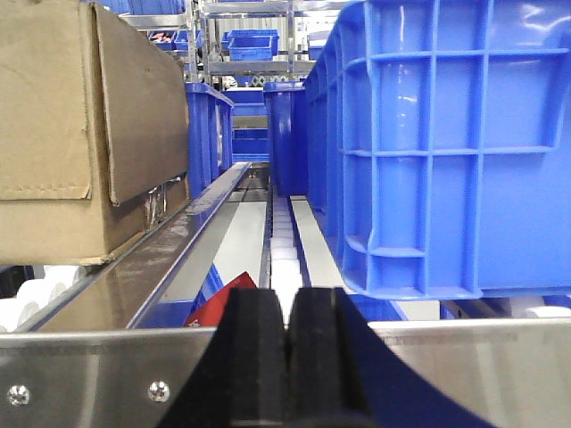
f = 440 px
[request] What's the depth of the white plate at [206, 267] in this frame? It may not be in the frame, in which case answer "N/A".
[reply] N/A
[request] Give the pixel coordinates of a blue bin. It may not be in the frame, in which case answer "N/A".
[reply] [446, 152]
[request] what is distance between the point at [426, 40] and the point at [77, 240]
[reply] 28.6 cm
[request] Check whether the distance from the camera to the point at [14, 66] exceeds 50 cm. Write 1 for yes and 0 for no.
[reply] 0
